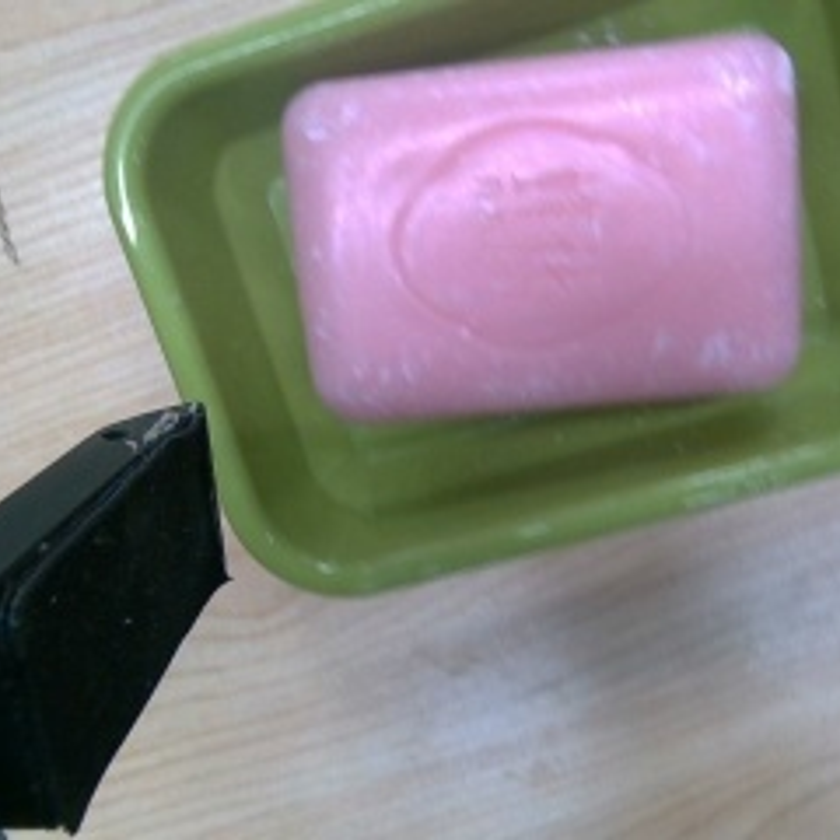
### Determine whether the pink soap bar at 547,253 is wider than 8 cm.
No.

